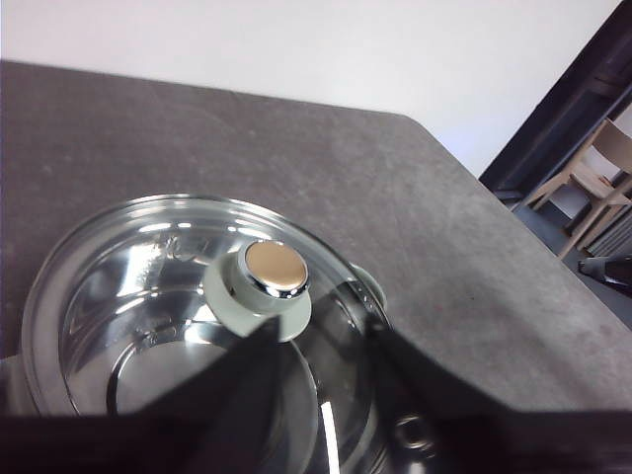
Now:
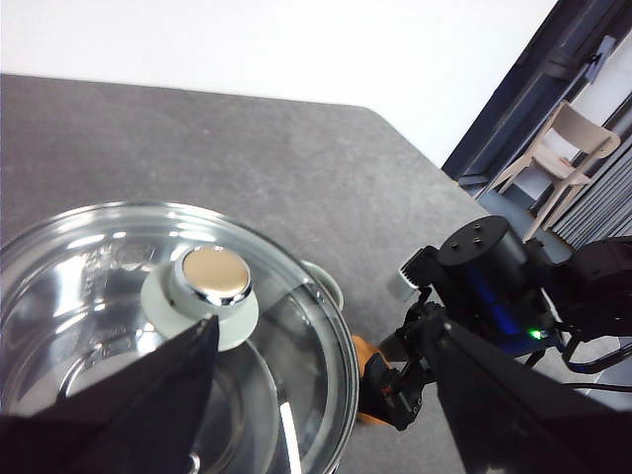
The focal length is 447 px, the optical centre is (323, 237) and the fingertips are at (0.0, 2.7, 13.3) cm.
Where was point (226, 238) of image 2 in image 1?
[278, 236]
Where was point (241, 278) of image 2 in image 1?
[298, 274]
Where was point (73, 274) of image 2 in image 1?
[138, 258]
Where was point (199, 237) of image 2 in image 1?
[254, 233]
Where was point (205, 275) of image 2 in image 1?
[266, 267]
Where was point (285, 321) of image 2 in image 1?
[330, 322]
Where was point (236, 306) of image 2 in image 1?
[292, 300]
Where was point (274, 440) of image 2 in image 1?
[312, 441]
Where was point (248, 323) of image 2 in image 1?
[301, 318]
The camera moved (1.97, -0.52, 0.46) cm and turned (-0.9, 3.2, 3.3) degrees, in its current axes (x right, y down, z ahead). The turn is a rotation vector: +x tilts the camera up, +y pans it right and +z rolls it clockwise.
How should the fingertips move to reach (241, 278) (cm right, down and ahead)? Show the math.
Same point in image 1: (298, 274)
Lens distortion: small
With the camera's turn undone = (298, 274) rotated by (0.9, -3.2, -3.3) degrees = (275, 269)
Disparity in x = 275 - 241 = 34 px
Pixels from centre = 275 - 323 = -48 px
Depth = (focal length * move right - pixels from centre * move ahead) / disparity = (447 * 1.97 - (-48) * 0.46) / 34 = (880.59 - (-22.08)) / 34 = 902.67 / 34 = 26.5 cm
Right of the camera = (x - centre x) * depth / focal length = (241 - 323) * 26.5 / 447 = -4.9 cm
Down from the camera = (y - centre y) * depth / focal length = (278 - 237) * 26.5 / 447 = 2.4 cm
Offset = (right, down, depth) - fingertips = (-4.9, 2.4, 26.5) - (0.0, 2.7, 13.3) = (-4.9, -0.3, 13.2) cm
Is that point where the fingertips would close? no
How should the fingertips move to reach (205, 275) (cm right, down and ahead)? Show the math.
Same point in image 1: (266, 267)
Lens distortion: small
With the camera's turn undone = (266, 267) rotated by (0.9, -3.2, -3.3) degrees = (242, 264)
Disparity in x = 242 - 205 = 37 px
Pixels from centre = 242 - 323 = -81 px
Depth = (focal length * move right - pixels from centre * move ahead) / disparity = (447 * 1.97 - (-81) * 0.46) / 37 = (880.59 - (-37.26)) / 37 = 917.85 / 37 = 24.8 cm
Right of the camera = (x - centre x) * depth / focal length = (205 - 323) * 24.8 / 447 = -6.5 cm
Down from the camera = (y - centre y) * depth / focal length = (275 - 237) * 24.8 / 447 = 2.1 cm
Offset = (right, down, depth) - fingertips = (-6.5, 2.1, 24.8) - (0.0, 2.7, 13.3) = (-6.5, -0.6, 11.5) cm
Is that point where the fingertips would close? no
